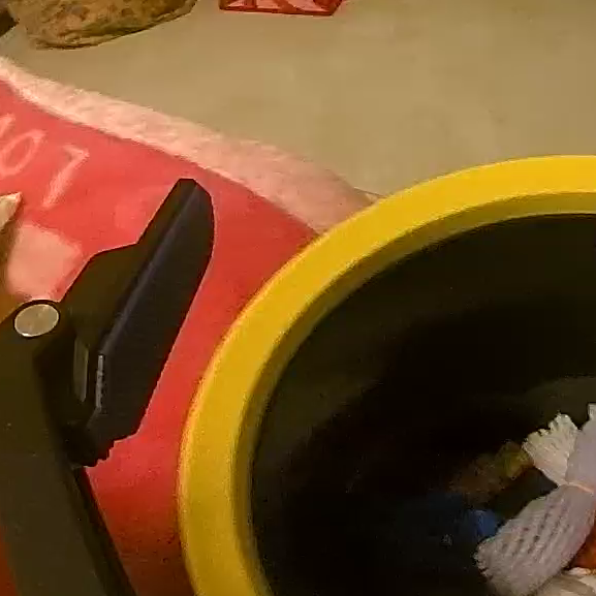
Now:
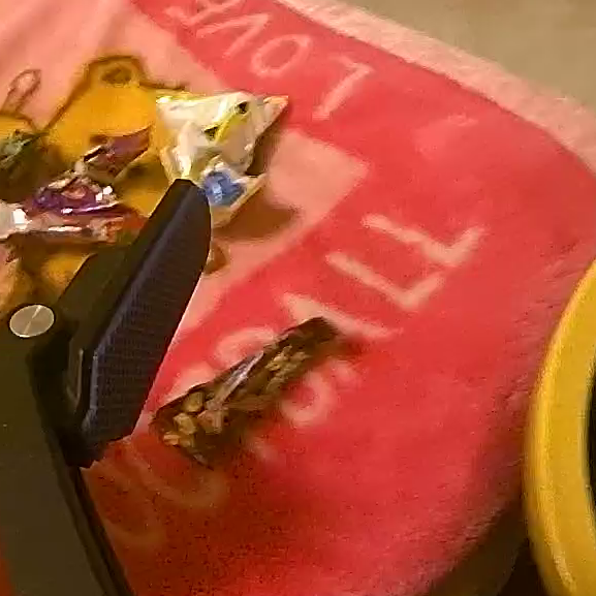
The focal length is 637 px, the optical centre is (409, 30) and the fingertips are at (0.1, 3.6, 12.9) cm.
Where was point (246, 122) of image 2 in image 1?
out of view
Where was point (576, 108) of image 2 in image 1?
[277, 155]
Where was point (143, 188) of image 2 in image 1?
out of view
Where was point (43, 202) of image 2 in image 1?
out of view
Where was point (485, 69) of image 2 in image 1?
[188, 132]
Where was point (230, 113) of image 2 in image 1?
out of view
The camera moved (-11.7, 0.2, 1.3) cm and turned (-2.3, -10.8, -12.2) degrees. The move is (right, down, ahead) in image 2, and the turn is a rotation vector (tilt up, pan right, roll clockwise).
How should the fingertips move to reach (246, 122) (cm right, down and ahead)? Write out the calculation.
Same point in image 1: out of view, so can't triangulate
Depth ≈ 32.4 cm
Right of the camera ≈ -8.6 cm
Down from the camera ≈ 4.8 cm
From the fingertips = (right, down, depth) - fingertips = (-8.6, 4.8, 32.4) - (0.1, 3.6, 12.9) = (-8.7, 1.2, 19.5) cm
Between the fingers? no
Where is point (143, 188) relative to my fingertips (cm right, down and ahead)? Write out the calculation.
Same point in image 1: out of view, so can't triangulate
Depth ≈ 30.7 cm
Right of the camera ≈ -14.0 cm
Down from the camera ≈ 8.3 cm
From the fingertips = (right, down, depth) - fingertips = (-14.0, 8.3, 30.7) - (0.1, 3.6, 12.9) = (-14.1, 4.7, 17.8) cm
Between the fingers? no
